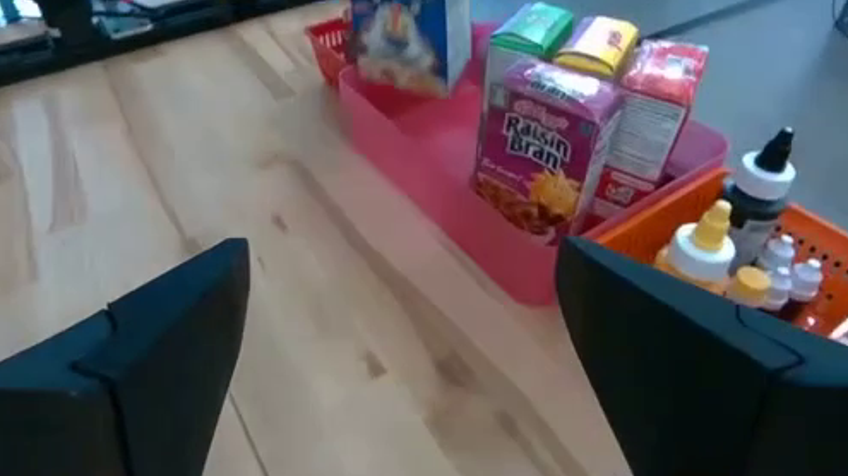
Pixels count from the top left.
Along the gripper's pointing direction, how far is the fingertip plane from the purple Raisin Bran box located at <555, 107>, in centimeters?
23.0 cm
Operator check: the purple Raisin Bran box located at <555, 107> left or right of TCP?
right
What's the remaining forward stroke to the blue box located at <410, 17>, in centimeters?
27.8 cm
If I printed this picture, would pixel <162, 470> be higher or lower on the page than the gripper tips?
lower
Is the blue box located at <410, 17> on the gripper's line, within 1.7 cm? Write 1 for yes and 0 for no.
0
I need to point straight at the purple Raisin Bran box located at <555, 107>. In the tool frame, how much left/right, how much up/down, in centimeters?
10.4 cm right, 2.6 cm down
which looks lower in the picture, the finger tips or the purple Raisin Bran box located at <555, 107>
the finger tips
